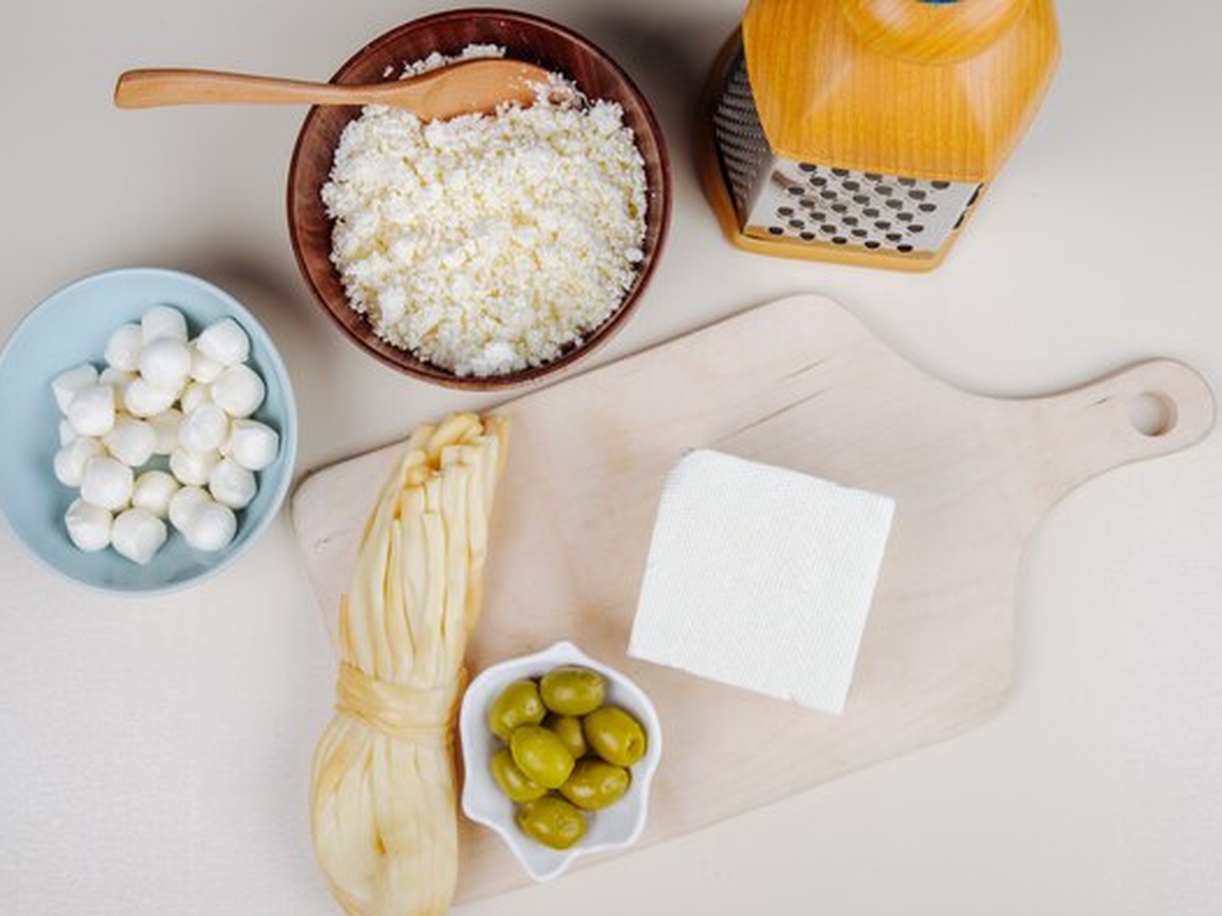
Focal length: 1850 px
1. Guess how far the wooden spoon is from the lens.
72.7 centimetres
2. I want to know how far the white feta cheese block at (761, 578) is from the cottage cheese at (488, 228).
17.6 centimetres
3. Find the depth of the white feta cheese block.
72.3 centimetres
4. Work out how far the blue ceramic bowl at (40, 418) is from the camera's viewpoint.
75.9 centimetres
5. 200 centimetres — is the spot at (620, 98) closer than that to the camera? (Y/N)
Y
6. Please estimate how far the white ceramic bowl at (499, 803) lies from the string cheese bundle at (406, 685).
6.1 centimetres
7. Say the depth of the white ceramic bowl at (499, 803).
74.3 centimetres
